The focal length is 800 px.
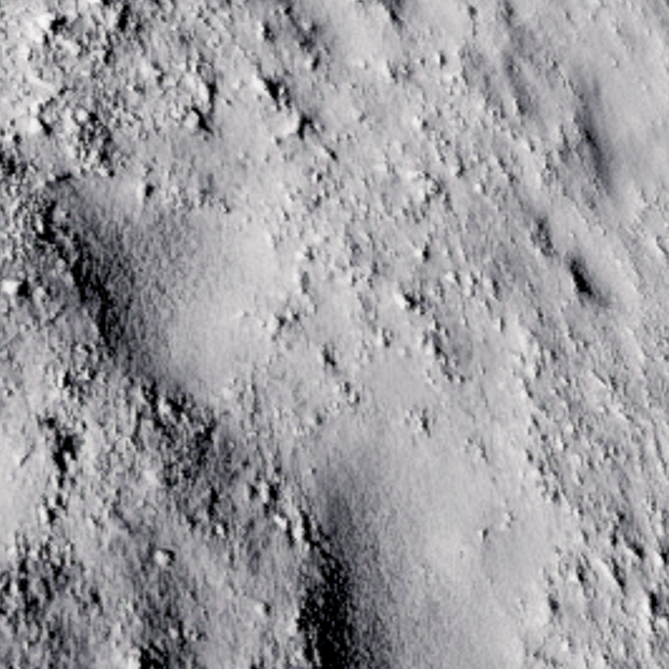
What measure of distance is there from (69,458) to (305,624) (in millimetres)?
1091

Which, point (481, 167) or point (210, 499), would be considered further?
point (481, 167)

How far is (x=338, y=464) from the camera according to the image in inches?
140

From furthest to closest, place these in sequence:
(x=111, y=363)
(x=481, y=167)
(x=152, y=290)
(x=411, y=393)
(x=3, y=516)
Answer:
1. (x=481, y=167)
2. (x=411, y=393)
3. (x=152, y=290)
4. (x=111, y=363)
5. (x=3, y=516)

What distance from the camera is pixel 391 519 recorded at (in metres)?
3.60

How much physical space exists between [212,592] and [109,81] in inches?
86.8

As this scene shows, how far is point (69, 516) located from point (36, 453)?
24cm

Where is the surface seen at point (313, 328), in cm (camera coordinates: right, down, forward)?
(-9, -4, 373)

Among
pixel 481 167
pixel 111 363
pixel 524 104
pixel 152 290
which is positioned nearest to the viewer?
pixel 111 363

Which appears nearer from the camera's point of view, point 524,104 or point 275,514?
point 275,514

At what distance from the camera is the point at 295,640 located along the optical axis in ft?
10.3

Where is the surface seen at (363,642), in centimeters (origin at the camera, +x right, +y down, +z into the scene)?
(13, 120, 331)

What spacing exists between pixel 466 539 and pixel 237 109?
2333 millimetres

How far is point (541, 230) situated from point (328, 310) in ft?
6.14

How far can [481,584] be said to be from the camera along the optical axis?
374cm

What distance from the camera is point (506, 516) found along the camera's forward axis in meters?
3.97

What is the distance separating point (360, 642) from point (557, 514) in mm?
1382

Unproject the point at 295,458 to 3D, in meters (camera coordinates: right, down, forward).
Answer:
(-0.15, 0.51, 3.45)

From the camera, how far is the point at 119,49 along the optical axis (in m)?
3.68

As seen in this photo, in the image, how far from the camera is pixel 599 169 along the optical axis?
18.6ft

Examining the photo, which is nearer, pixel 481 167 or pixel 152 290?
pixel 152 290

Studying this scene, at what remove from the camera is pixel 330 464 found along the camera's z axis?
353cm

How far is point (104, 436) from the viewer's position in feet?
9.96
